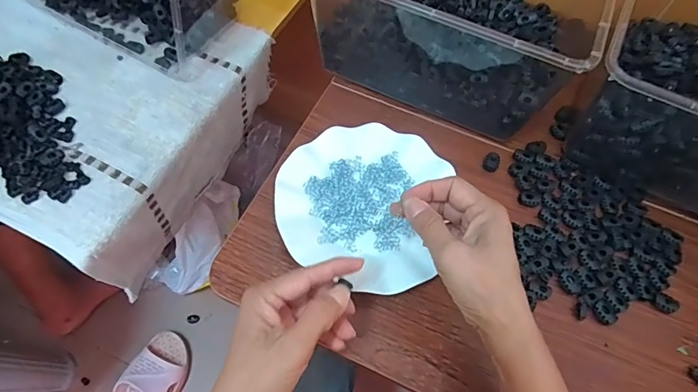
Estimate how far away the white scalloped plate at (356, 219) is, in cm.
43.4
